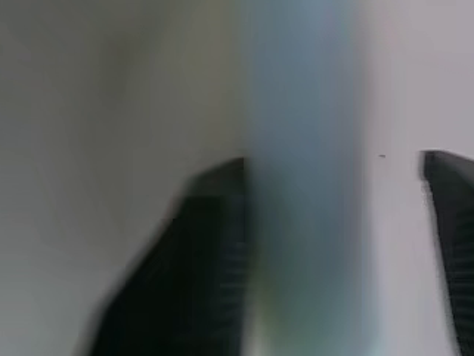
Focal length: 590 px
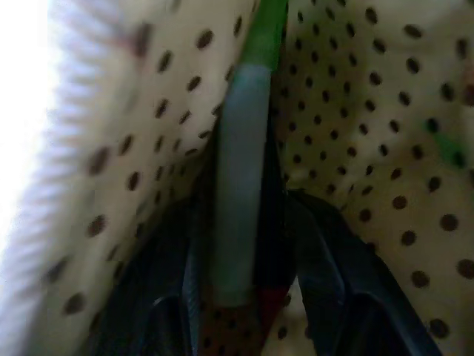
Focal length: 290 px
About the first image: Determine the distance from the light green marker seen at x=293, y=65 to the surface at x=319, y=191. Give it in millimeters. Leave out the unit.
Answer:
20
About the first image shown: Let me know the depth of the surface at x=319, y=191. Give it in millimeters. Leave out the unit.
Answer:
90
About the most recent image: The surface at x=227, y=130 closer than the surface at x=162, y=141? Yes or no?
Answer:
No.
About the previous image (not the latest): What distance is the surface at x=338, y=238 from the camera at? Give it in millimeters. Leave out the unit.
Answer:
92
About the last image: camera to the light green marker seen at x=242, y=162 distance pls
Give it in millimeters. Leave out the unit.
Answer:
89
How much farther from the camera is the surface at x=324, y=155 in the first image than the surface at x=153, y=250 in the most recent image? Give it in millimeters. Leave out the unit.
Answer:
23
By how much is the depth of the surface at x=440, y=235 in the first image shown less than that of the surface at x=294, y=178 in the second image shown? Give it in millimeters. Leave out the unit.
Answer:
33
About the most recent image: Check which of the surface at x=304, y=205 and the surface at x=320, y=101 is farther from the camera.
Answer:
surface at x=320, y=101
